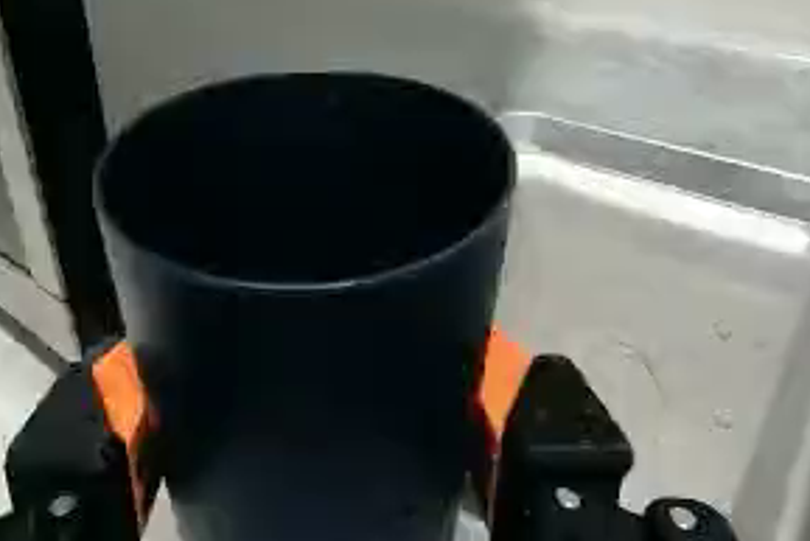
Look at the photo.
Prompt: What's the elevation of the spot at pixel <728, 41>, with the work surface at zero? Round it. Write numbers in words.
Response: Three inches

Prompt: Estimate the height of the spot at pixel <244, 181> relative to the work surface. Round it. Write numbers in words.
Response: Six inches

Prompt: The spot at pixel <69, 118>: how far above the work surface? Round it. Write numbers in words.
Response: Five inches

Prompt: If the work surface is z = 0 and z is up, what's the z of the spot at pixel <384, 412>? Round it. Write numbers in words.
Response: Six inches

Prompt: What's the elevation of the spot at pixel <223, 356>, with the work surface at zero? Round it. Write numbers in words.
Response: Six inches

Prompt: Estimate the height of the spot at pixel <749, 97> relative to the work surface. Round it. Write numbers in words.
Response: Two inches

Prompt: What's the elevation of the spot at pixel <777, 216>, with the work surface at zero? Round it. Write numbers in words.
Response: Zero inches

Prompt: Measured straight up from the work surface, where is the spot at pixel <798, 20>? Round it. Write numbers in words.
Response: Four inches

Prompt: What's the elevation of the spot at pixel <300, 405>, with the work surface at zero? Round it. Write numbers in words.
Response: Six inches

